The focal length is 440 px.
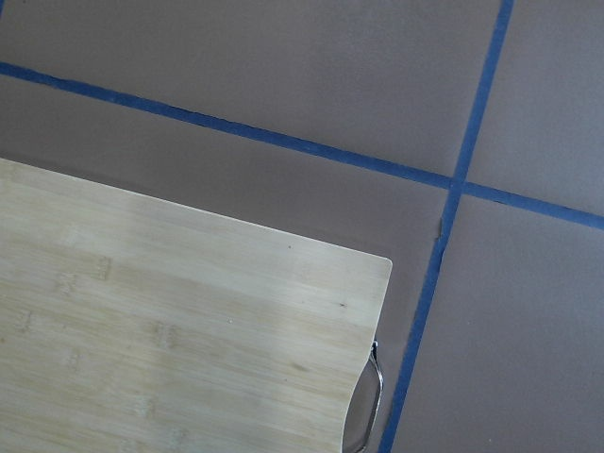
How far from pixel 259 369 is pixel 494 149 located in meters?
0.259

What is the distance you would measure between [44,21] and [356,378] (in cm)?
38.8

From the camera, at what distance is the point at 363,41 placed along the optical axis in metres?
0.357

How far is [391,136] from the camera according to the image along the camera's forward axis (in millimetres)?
356

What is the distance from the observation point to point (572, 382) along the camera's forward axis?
13.87 inches

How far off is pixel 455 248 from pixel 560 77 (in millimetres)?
163

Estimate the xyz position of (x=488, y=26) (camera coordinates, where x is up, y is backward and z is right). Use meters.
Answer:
(0.162, -0.356, 0.151)

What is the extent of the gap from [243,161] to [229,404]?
0.637ft

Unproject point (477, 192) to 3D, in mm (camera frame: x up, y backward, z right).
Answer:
(26, -354, 141)

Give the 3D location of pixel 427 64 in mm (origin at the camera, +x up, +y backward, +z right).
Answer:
(131, -356, 102)

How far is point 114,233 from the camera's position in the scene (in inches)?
13.68

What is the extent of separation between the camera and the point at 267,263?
34.6cm

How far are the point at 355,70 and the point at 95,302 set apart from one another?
280mm

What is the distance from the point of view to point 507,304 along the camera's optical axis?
353 millimetres

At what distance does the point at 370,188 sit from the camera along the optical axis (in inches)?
14.00

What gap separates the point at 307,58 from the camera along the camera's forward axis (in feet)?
1.173

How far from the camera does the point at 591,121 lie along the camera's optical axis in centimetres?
35.3

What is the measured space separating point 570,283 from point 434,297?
0.363ft
